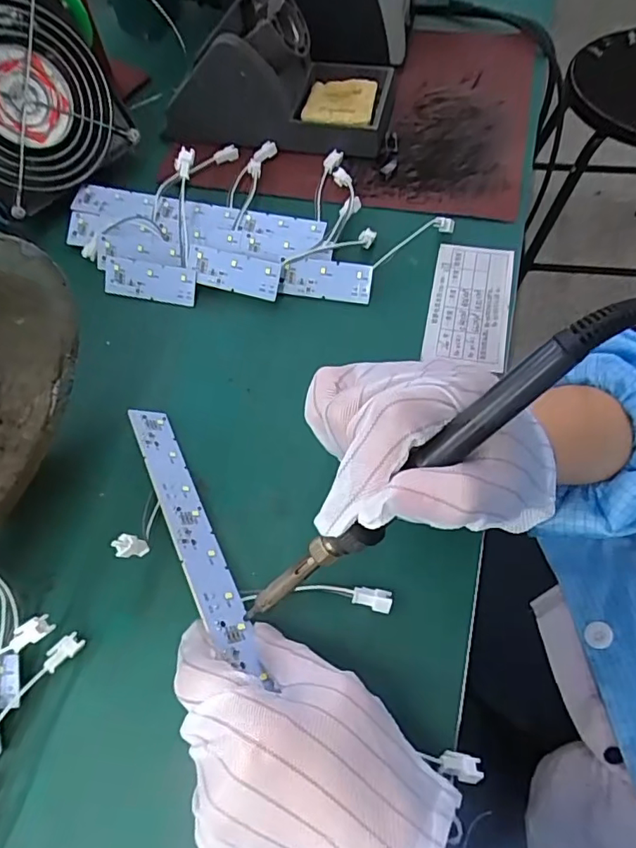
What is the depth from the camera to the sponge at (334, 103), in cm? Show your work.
Edges: (306, 99), (374, 105)
True size parallel to the image plane ≈ 5.4 cm
Size in the image = √((374 - 306)² + (105 - 99)²) = 68 px
Focal length ≈ 540 px
Depth = focal length × true size / size in the image = 540 × 5.4 / 68 = 42.9 cm
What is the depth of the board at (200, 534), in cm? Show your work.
Edges: (141, 410), (248, 675)
True size parallel to the image plane ≈ 14.9 cm
Size in the image = √((248 - 141)² + (675 - 410)²) = 286 px
Depth = focal length × true size / size in the image = 540 × 14.9 / 286 = 28.1 cm
